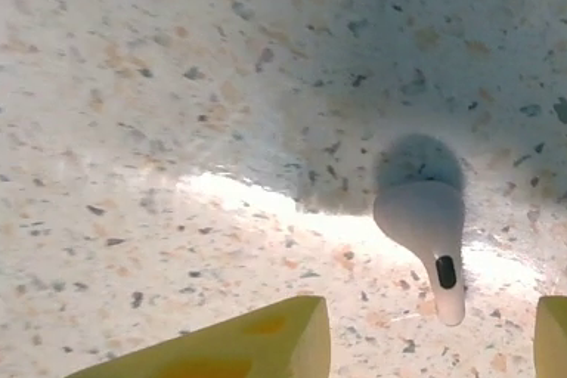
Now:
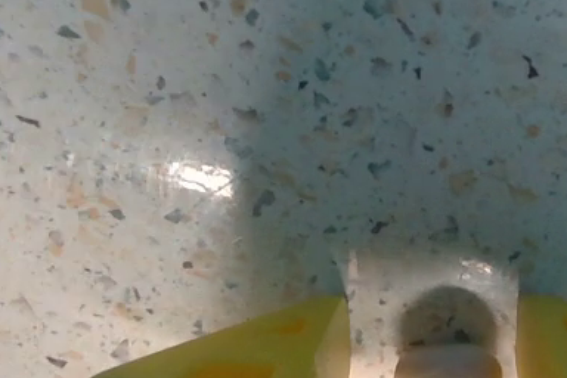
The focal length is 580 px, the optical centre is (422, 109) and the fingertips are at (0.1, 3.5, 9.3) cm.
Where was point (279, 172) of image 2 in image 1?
[277, 31]
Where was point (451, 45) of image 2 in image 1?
out of view
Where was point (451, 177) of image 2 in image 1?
[417, 34]
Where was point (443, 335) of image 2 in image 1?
[416, 181]
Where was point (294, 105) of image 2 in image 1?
out of view
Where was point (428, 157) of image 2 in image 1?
[398, 16]
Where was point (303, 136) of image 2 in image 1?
out of view
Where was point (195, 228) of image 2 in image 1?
[209, 84]
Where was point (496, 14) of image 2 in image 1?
out of view
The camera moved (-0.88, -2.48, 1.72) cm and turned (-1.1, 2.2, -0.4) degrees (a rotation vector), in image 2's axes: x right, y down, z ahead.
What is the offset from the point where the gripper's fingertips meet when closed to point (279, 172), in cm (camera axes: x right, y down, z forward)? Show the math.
Match in image 1: (277, 31)
Lens distortion: small
With the camera's turn undone = (277, 31) rotated by (1.1, -2.2, 0.4) degrees = (253, 18)
Shift in y = 18 - 172 = -154 px
Pixels from centre = 18 - 109 = -91 px
Depth = (focal length * move down - pixels from centre * move ahead) / shift = (580 * (-2.48) - (-91) * 1.72) / (-154) = (-1438.4 - (-156.52)) / (-154) = -1281.88 / (-154) = 8.3 cm
Right of the camera = (x - centre x) * depth / focal length = (279 - 422) * 8.3 / 580 = -2.0 cm
Down from the camera = (y - centre y) * depth / focal length = (172 - 109) * 8.3 / 580 = 0.9 cm
Offset = (right, down, depth) - fingertips = (-2.0, 0.9, 8.3) - (0.1, 3.5, 9.3) = (-2.1, -2.6, -1.0) cm
Between the fingers? no
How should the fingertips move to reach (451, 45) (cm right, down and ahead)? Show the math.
Match in image 1: out of view, so can't triangulate
Depth by eye ~ 7.6 cm
Right of the camera = (x - centre x) * depth / focal length = (451 - 422) * 7.6 / 580 = 0.4 cm
Down from the camera = (y - centre y) * depth / focal length = (45 - 109) * 7.6 / 580 = -0.8 cm
Offset = (right, down, depth) - fingertips = (0.4, -0.8, 7.6) - (0.1, 3.5, 9.3) = (0.3, -4.3, -1.7) cm
Between the fingers? no
